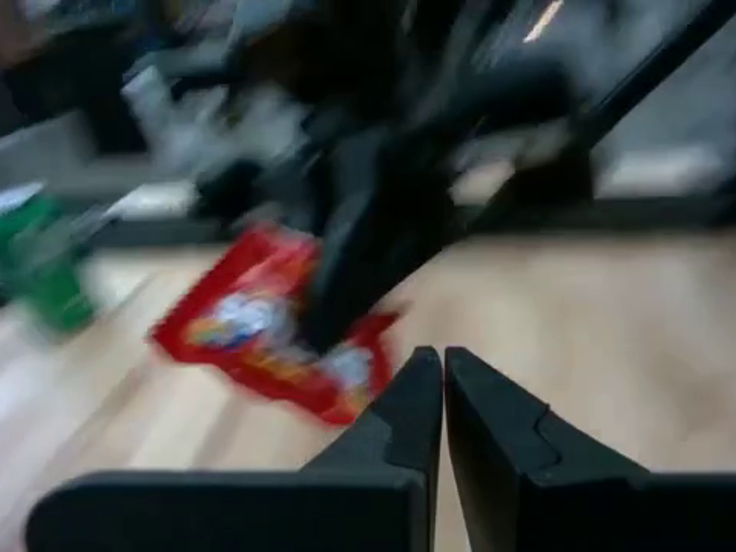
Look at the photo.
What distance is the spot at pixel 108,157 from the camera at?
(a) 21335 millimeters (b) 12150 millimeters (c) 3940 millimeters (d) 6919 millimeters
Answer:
(c) 3940 millimeters
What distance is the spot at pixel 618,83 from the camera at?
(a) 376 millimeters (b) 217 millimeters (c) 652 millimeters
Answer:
(a) 376 millimeters
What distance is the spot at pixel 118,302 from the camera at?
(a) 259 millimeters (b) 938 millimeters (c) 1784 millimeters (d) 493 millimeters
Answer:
(d) 493 millimeters
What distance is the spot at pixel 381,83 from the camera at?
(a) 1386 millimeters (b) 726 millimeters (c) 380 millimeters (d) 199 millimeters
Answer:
(d) 199 millimeters
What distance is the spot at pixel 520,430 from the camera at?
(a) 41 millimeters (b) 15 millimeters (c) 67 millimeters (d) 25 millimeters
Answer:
(c) 67 millimeters
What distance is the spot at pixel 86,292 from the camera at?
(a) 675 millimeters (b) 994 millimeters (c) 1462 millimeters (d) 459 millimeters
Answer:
(d) 459 millimeters
